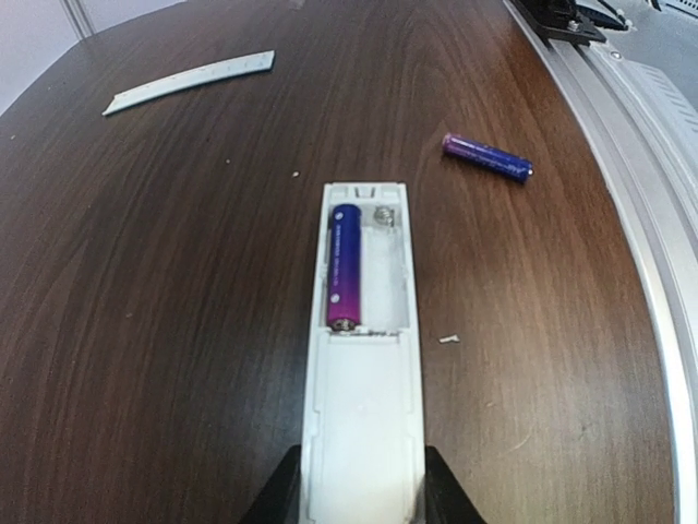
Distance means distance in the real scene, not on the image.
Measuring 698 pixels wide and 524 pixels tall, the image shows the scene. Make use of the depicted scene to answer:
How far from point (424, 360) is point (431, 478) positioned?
0.046 m

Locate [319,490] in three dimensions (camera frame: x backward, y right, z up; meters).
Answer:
(-0.073, -0.009, -0.049)

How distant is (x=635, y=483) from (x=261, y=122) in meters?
0.243

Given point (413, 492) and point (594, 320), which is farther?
point (594, 320)

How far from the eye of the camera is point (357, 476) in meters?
0.075

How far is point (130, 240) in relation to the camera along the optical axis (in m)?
0.158

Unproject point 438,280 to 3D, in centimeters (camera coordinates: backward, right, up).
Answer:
(-13.2, 3.0, -0.3)

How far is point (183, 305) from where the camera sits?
13.6cm

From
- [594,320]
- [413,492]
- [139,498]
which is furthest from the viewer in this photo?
[594,320]

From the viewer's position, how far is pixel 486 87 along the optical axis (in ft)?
0.651

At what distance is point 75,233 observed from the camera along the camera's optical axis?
0.547 ft

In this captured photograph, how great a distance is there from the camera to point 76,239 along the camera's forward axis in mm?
164

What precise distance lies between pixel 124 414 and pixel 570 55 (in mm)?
364

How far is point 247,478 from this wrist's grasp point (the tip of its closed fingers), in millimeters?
39

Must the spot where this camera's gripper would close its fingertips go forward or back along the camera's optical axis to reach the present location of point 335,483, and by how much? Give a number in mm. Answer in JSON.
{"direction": "back", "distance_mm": 19}

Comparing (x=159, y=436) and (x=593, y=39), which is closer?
(x=159, y=436)

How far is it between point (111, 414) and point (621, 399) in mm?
188

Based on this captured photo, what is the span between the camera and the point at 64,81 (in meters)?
0.332

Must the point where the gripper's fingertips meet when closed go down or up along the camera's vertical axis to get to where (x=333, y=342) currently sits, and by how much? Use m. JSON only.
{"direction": "up", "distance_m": 0.035}

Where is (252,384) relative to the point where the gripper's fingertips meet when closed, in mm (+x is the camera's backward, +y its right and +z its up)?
(-24, -37, 15)

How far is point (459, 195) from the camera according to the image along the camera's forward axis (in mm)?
152

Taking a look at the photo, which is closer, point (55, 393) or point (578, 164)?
point (55, 393)

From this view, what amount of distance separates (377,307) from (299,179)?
0.088 meters

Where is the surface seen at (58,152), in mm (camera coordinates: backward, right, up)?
(-224, -250, 100)

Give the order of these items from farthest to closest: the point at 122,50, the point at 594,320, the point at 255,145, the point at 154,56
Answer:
1. the point at 122,50
2. the point at 154,56
3. the point at 255,145
4. the point at 594,320

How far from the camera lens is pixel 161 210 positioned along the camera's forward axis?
0.544ft
